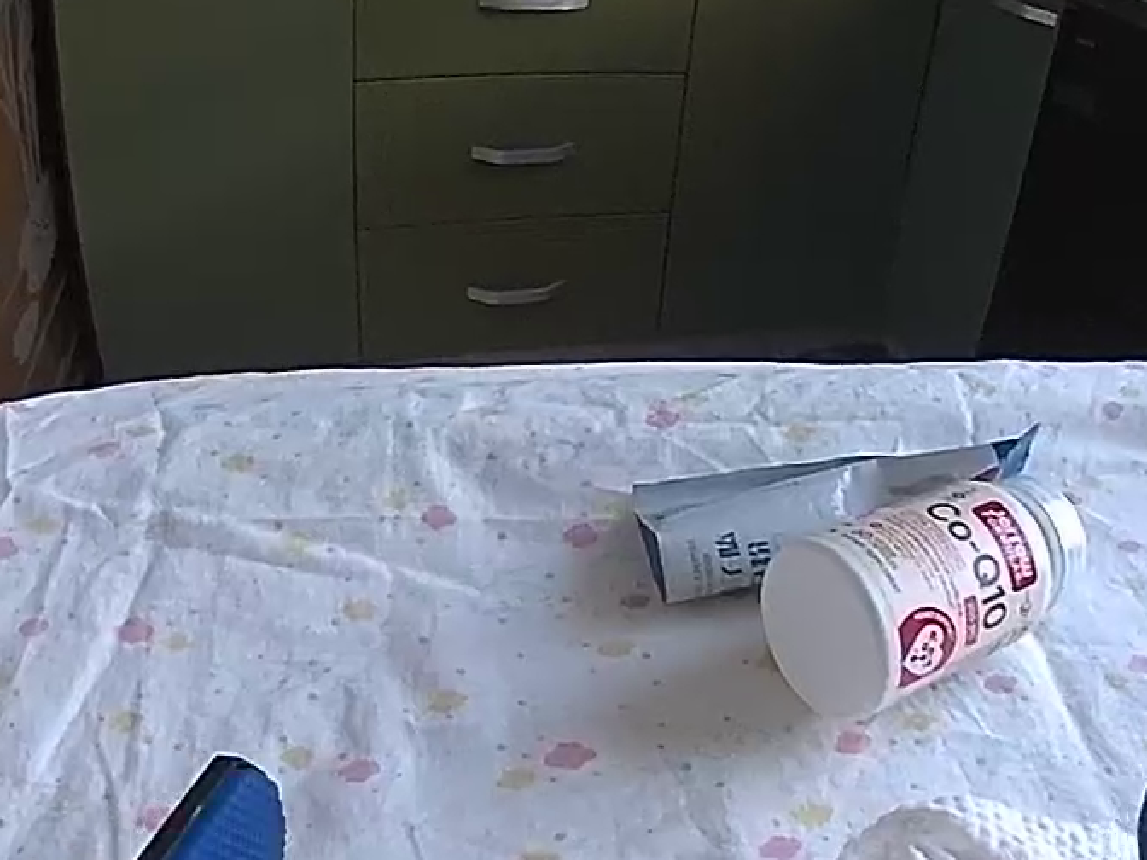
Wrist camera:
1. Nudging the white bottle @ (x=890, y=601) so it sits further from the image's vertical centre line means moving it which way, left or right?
Right.
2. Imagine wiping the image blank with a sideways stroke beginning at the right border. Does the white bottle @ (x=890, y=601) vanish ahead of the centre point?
Yes.
